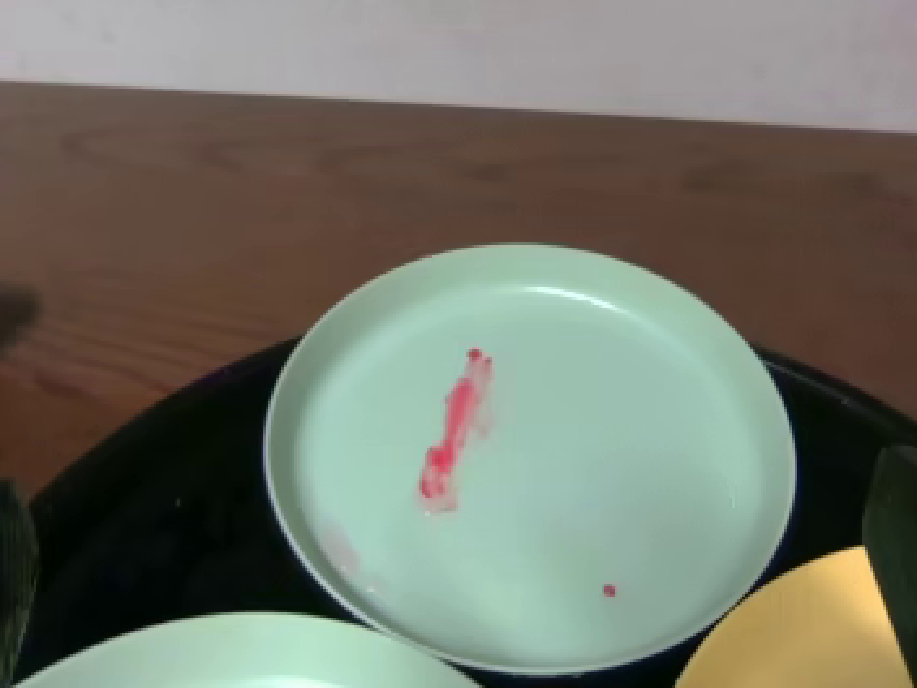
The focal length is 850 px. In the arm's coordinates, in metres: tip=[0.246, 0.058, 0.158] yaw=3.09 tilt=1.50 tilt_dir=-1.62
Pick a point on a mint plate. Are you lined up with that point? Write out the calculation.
Mint plate: pixel (535, 446)
Spot straight below the gripper: below the image
Error right in the image ≈ 0.033 m
Error up in the image ≈ 0.170 m
Image right, in the arm's axes = (cos(yaw), sin(yaw)) = (cos(3.09), sin(3.09)) = (-0.999, 0.052)
Image up, in the arm's axes = (-sin(yaw), cos(yaw)) = (-0.052, -0.999)
Move = error right · image right + error up · image up = 0.033 · (-0.999, 0.052) + 0.170 · (-0.052, -0.999) = (-0.042, -0.168) m
New position = tip + move = (0.246, 0.058) + (-0.042, -0.168) = (0.204, -0.110) m
Distance to move = √((-0.042)² + (-0.168)²) = 0.173 m
Lined up (within 0.02 m)? 0.173 ≥ 0.02, so no
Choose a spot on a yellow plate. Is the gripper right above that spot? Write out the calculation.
Yellow plate: pixel (824, 647)
Spot straight below the gripper: below the image
Error right in the image ≈ 0.109 m
Error up in the image ≈ 0.089 m
Image right, in the arm's axes = (cos(yaw), sin(yaw)) = (cos(3.09), sin(3.09)) = (-0.999, 0.052)
Image up, in the arm's axes = (-sin(yaw), cos(yaw)) = (-0.052, -0.999)
Move = error right · image right + error up · image up = 0.109 · (-0.999, 0.052) + 0.089 · (-0.052, -0.999) = (-0.114, -0.083) m
New position = tip + move = (0.246, 0.058) + (-0.114, -0.083) = (0.132, -0.025) m
Distance to move = √((-0.114)² + (-0.083)²) = 0.141 m
Lined up (within 0.02 m)? 0.141 ≥ 0.02, so no
